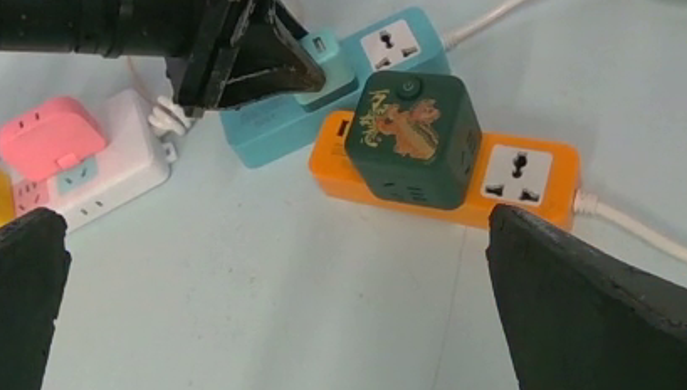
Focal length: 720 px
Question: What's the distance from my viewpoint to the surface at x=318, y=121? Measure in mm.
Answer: about 494 mm

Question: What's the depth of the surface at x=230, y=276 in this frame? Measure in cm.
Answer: about 47.9 cm

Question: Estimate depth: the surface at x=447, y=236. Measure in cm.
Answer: about 44.9 cm

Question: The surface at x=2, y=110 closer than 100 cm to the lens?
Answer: yes

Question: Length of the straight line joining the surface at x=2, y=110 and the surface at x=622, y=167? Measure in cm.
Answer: about 50.7 cm

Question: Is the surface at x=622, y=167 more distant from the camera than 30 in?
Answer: no

